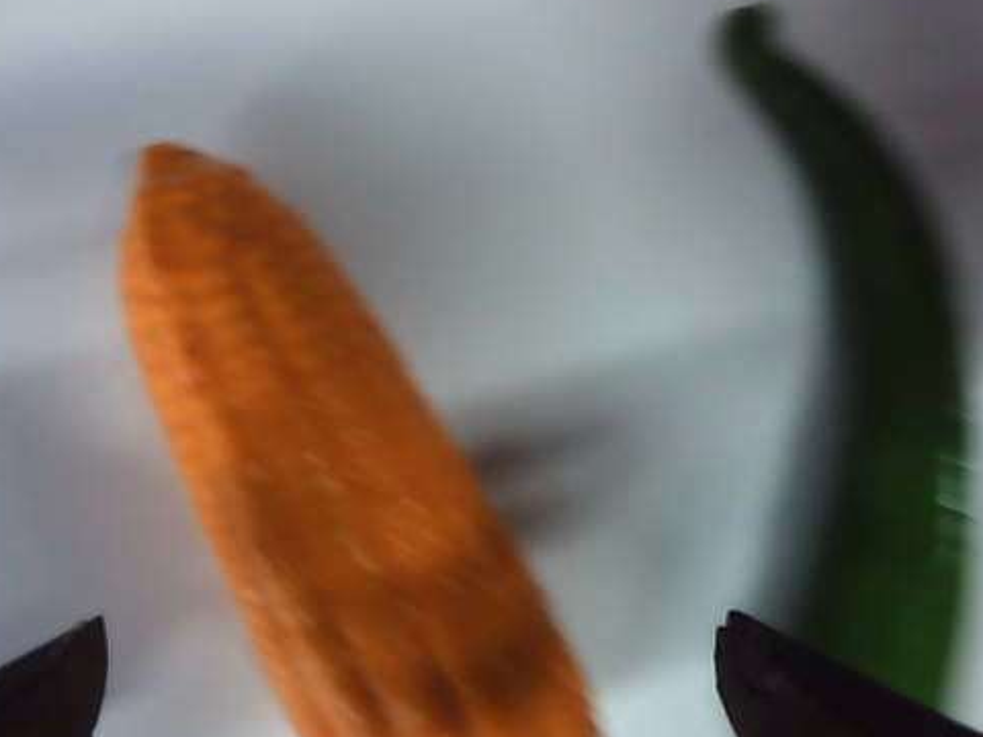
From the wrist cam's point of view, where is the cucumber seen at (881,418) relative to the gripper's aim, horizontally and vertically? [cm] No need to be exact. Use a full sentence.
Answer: Pointing the fingers straight at the cucumber seen at (881,418) calls for a shift of 9 cm to the right and 1 cm up.
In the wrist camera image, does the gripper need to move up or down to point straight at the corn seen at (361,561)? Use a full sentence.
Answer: To point right at the corn seen at (361,561), the image-frame shift for the gripper is up.
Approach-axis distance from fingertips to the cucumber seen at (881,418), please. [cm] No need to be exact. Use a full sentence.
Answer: Counting only the direction the gripper points, the cucumber seen at (881,418) is ahead of the jaw tips by 7 cm.
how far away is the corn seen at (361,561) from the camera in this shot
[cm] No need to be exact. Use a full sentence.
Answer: As far as I can tell, the corn seen at (361,561) is 13 cm from the camera.
